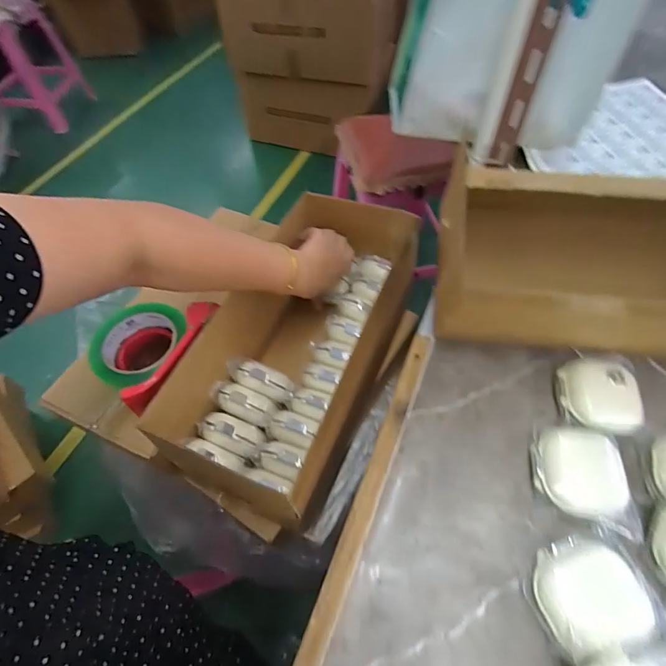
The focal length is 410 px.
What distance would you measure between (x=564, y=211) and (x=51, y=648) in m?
0.62

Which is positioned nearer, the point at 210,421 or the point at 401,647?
the point at 401,647

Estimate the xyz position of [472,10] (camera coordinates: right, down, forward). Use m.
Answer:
(0.158, -0.366, 0.462)

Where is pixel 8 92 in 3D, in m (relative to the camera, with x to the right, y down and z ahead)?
(-1.520, -1.126, 1.907)

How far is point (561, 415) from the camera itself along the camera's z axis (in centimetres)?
40.6

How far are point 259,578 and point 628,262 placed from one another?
833 millimetres

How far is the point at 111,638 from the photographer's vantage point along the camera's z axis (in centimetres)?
34.9

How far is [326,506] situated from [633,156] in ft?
2.24

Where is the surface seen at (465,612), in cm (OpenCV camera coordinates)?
(10.7, 22.7, 33.1)

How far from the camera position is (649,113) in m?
0.65

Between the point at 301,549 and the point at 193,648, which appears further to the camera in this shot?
the point at 301,549

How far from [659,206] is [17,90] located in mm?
2568

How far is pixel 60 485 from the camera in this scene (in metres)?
0.89

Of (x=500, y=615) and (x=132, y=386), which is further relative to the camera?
(x=132, y=386)

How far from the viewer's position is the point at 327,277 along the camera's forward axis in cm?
54.2

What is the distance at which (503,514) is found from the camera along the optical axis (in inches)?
14.60

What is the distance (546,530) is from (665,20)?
1.23m

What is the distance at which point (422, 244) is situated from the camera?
1.21 m

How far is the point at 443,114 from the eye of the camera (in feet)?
1.62

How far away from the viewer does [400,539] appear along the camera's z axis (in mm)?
364

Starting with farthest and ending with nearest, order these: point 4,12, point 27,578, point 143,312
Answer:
point 4,12 > point 143,312 > point 27,578

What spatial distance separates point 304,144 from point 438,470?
1.75 metres

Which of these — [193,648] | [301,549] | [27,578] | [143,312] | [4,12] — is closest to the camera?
[27,578]
